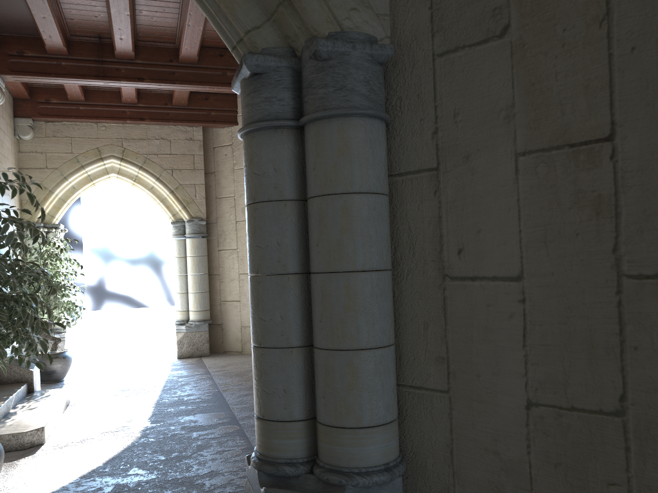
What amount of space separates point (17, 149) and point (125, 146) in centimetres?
119

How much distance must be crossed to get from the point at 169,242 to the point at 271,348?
7546 millimetres

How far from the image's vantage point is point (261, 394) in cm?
183

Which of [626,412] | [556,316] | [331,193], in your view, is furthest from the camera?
[331,193]

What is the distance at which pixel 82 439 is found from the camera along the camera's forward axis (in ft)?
12.4

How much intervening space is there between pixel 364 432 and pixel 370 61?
1.11 metres

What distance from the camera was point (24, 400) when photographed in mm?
4532

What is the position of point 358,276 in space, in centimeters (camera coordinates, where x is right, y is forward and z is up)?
(9, 168, -1)

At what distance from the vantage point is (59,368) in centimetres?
582

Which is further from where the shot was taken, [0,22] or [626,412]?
[0,22]

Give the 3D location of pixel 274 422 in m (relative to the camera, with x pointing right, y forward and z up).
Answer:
(-0.17, 1.80, -0.47)

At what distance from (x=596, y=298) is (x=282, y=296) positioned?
0.89 m

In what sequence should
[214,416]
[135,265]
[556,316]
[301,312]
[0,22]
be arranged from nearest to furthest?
[556,316] → [301,312] → [214,416] → [0,22] → [135,265]

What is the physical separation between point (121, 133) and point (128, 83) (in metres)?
1.59

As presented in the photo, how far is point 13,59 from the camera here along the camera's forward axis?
5170mm

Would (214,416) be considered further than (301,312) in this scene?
Yes

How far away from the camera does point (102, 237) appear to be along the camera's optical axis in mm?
8652

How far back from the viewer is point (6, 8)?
4.68 meters

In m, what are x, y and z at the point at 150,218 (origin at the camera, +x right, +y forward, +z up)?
(-2.78, 8.86, 0.85)

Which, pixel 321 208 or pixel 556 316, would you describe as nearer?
pixel 556 316

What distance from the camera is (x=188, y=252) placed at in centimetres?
724

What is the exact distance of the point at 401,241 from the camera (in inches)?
72.0

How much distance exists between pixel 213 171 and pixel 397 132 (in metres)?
5.97
